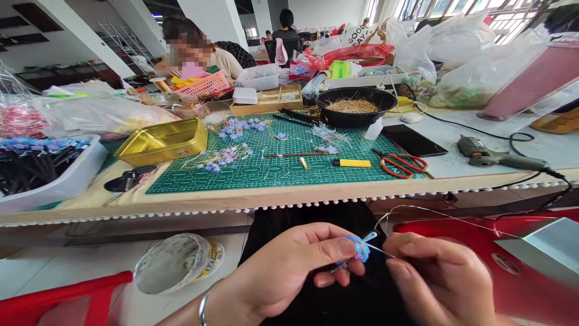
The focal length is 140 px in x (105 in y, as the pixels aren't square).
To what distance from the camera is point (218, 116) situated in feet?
1.95

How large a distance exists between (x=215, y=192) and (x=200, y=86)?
0.62m

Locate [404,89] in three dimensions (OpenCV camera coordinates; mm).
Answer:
(430, -384, 557)

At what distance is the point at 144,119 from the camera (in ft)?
1.62

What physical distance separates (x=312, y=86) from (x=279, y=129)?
0.24 metres

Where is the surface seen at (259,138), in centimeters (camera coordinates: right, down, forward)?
(-10.8, -10.2, 44.4)

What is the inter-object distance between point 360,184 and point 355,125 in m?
0.28

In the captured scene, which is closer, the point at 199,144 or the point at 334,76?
the point at 199,144

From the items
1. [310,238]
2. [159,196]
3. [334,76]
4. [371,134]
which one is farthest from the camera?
[334,76]

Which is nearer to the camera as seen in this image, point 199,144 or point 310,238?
point 310,238

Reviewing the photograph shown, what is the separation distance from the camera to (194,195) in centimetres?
30.2

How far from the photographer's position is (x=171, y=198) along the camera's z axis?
307mm

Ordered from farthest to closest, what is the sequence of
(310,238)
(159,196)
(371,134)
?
(371,134)
(159,196)
(310,238)

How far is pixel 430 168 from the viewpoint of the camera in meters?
0.30

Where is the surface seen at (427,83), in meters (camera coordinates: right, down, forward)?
(0.478, -0.380, 0.509)

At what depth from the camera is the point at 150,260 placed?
69.2 cm

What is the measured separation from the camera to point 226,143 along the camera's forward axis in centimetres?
44.0

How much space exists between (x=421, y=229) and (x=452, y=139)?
78.4 centimetres

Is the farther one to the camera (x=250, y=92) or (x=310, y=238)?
(x=250, y=92)

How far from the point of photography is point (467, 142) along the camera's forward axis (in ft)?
1.06

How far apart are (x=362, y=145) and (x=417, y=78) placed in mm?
454

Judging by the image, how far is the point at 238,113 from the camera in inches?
23.09

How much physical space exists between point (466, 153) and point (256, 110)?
650 millimetres
